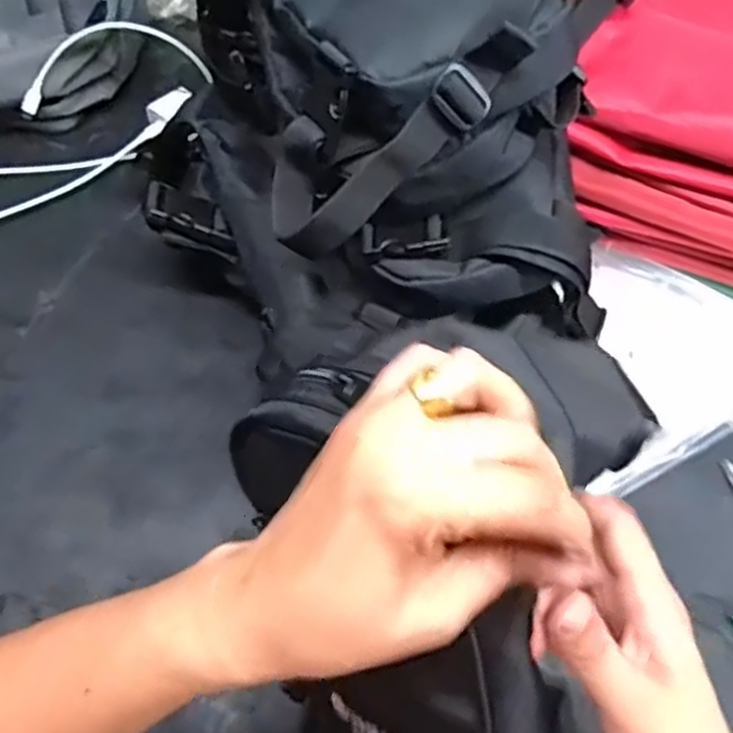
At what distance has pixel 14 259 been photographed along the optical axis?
0.64m

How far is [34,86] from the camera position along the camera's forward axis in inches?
26.48

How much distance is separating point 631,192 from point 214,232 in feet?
1.09

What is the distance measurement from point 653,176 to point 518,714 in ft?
1.45

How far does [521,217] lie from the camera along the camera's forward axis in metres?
0.46

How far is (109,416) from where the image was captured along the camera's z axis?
0.56 m

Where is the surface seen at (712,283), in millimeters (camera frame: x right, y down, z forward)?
(293, -72, 628)

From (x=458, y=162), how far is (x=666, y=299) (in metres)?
0.27

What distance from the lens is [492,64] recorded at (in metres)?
0.39

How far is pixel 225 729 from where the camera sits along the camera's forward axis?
45.1 centimetres

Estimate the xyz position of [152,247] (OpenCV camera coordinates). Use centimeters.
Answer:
(-18.6, -10.5, 65.1)

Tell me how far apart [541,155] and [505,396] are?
0.29 meters

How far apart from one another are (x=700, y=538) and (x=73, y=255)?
0.55 metres

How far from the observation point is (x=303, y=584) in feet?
0.74

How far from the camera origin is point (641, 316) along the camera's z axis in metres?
0.61

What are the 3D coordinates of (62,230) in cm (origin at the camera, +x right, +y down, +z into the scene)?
(-26.9, -12.2, 66.6)

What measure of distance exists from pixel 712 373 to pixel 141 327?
459 mm

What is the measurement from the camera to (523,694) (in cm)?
28.9
